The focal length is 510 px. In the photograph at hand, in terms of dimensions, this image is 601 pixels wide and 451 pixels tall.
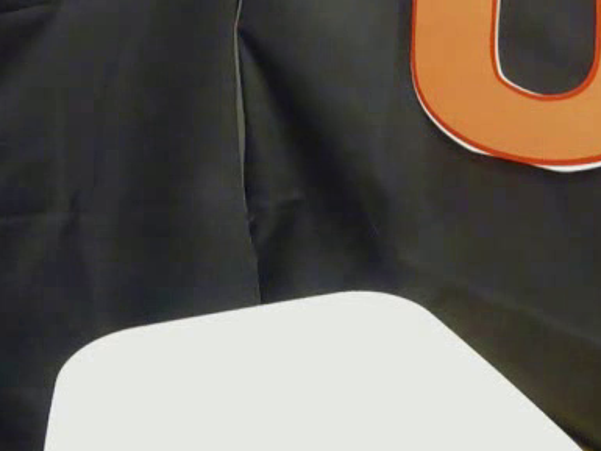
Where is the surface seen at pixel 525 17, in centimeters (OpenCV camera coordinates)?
(18.8, -21.3, 37.1)

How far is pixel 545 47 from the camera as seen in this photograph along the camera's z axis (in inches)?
14.35

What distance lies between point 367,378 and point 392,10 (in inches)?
17.20

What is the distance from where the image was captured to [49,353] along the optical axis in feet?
2.503

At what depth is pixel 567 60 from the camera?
0.352m

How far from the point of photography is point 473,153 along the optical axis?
1.461 feet

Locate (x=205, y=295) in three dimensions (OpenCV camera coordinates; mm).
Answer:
(-147, 119, 750)

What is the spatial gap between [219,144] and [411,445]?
599 mm

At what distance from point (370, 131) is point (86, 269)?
1.601 feet

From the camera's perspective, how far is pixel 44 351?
761 millimetres

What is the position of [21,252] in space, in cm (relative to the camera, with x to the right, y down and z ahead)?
(-44.5, 3.3, 70.7)

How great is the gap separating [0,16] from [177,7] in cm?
27.0

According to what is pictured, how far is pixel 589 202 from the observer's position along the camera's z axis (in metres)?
0.366

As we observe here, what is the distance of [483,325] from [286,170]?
349 mm

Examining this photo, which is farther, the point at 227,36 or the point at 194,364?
the point at 227,36

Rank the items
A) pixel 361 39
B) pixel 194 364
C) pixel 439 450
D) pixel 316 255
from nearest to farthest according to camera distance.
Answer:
1. pixel 439 450
2. pixel 194 364
3. pixel 361 39
4. pixel 316 255

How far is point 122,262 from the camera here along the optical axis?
726 millimetres

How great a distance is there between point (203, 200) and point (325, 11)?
342 millimetres

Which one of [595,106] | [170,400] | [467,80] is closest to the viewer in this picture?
[170,400]

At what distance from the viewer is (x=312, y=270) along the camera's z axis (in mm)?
705

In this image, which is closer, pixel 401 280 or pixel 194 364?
pixel 194 364

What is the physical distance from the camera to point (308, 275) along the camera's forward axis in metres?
0.713

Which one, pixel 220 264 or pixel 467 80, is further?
pixel 220 264
